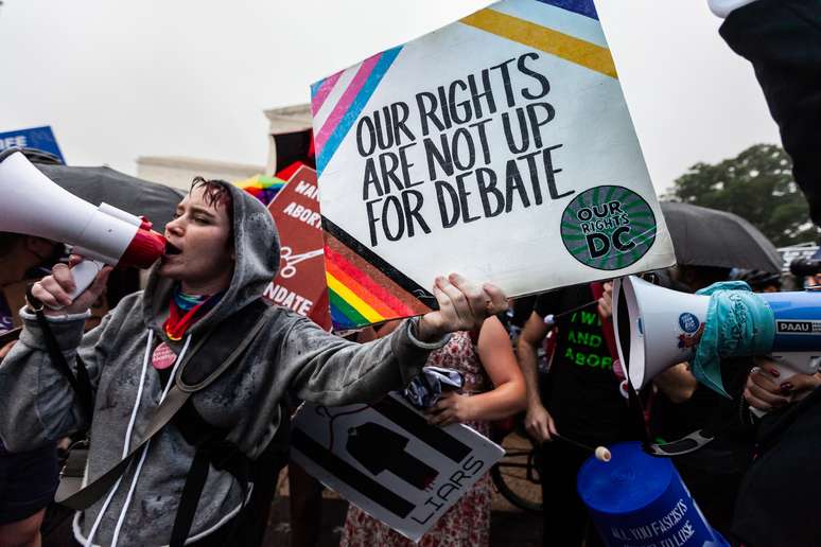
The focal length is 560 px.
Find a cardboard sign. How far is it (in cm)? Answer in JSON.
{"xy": [390, 460], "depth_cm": 136.8}
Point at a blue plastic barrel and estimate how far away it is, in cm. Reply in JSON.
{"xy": [642, 501], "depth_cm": 128.8}
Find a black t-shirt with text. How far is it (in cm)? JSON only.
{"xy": [582, 371], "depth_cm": 173.0}
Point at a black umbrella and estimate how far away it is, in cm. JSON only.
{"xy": [118, 191], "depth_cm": 217.8}
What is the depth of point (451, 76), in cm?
108.3
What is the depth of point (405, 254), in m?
1.080
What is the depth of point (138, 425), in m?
1.138
